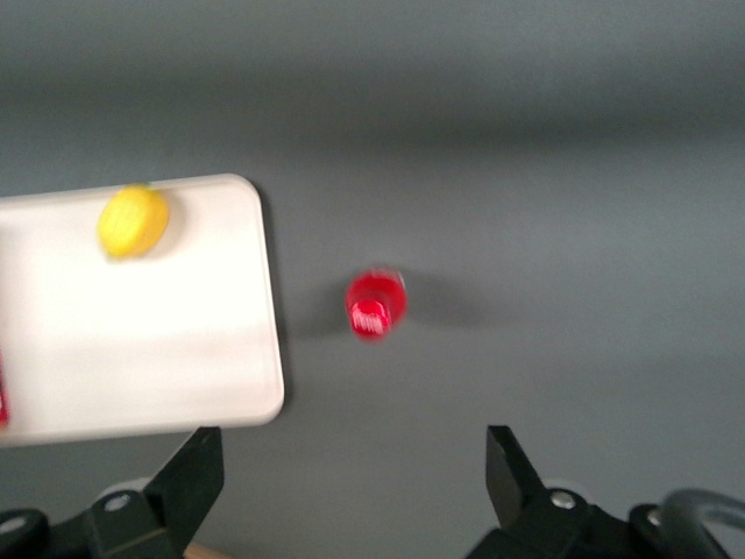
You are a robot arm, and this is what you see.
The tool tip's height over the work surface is 12 in.
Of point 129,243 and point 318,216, point 318,216 is lower.
